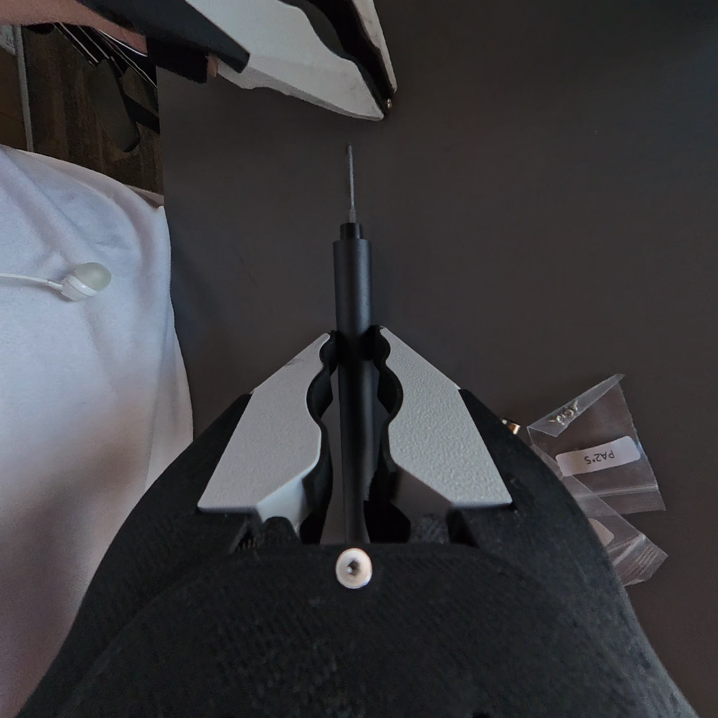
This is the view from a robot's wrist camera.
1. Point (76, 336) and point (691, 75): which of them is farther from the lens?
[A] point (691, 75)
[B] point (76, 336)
[B] point (76, 336)
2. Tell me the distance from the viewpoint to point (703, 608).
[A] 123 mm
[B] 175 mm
[A] 123 mm
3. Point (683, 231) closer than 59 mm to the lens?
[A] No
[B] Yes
[A] No
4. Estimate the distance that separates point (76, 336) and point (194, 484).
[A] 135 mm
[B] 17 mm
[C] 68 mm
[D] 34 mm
[A] 135 mm
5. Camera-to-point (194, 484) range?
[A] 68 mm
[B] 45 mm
[A] 68 mm
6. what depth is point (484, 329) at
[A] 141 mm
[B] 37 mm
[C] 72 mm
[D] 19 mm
[A] 141 mm
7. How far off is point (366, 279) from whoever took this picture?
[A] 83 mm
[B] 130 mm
[B] 130 mm
